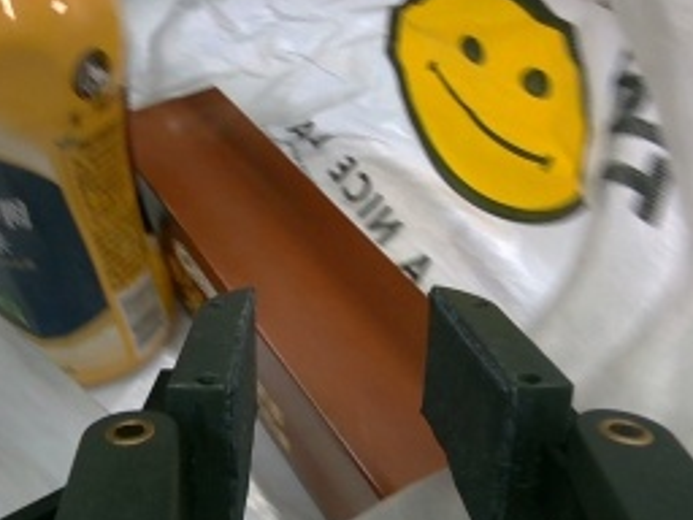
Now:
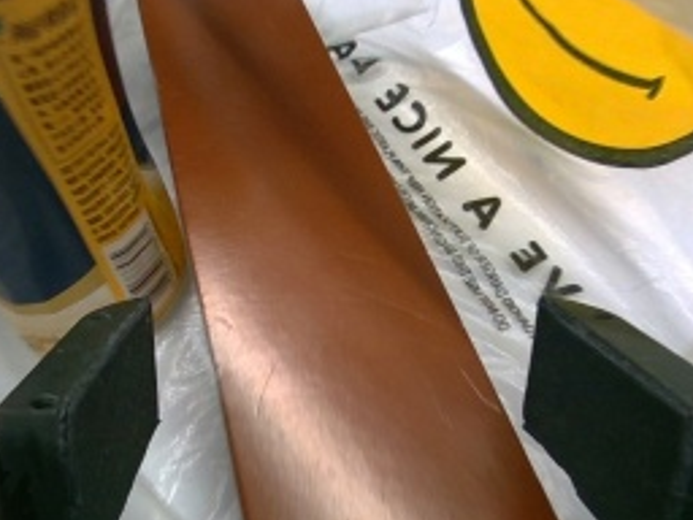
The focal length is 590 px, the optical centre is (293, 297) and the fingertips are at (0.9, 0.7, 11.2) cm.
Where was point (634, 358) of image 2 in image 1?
[486, 341]
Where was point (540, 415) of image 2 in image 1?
[430, 400]
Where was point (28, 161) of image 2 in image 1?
[72, 231]
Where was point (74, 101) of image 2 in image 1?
[110, 190]
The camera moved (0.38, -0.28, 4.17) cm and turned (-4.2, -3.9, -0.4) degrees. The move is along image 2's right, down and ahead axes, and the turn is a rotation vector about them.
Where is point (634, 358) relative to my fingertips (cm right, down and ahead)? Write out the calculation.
In image 1: (486, 341)
Lens distortion: small
Corrected for the turn = (486, 341) rotated by (4.2, 3.9, 0.4) degrees = (531, 300)
Shift in x = 531 - 634 = -103 px
Pixels from centre = 531 - 293 = 238 px
Depth = (focal length · move right - pixels from centre · move ahead) / shift = (590 · 0.38 - 238 · 4.17) / (-103) = (224.2 - 992.46) / (-103) = -768.26 / (-103) = 7.5 cm
Right of the camera = (x - centre x) · depth / focal length = (634 - 293) · 7.5 / 590 = 4.3 cm
Down from the camera = (y - centre y) · depth / focal length = (358 - 297) · 7.5 / 590 = 0.8 cm
Offset = (right, down, depth) - fingertips = (4.3, 0.8, 7.5) - (0.9, 0.7, 11.2) = (3.4, 0.1, -3.7) cm
Would the fingertips close on that exact spot? maybe
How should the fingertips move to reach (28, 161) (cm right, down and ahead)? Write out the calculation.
In image 1: (72, 231)
Lens distortion: small
Corrected for the turn = (72, 231) rotated by (4.2, 3.9, 0.4) degrees = (115, 187)
Shift in x = 115 - 28 = 87 px
Pixels from centre = 115 - 293 = -178 px
Depth = (focal length · move right - pixels from centre · move ahead) / shift = (590 · 0.38 - (-178) · 4.17) / 87 = (224.2 - (-742.26)) / 87 = 966.46 / 87 = 11.1 cm
Right of the camera = (x - centre x) · depth / focal length = (28 - 293) · 11.1 / 590 = -5.0 cm
Down from the camera = (y - centre y) · depth / focal length = (161 - 297) · 11.1 / 590 = -2.6 cm
Offset = (right, down, depth) - fingertips = (-5.0, -2.6, 11.1) - (0.9, 0.7, 11.2) = (-5.9, -3.3, -0.1) cm
Would the fingertips close on that exact spot? no
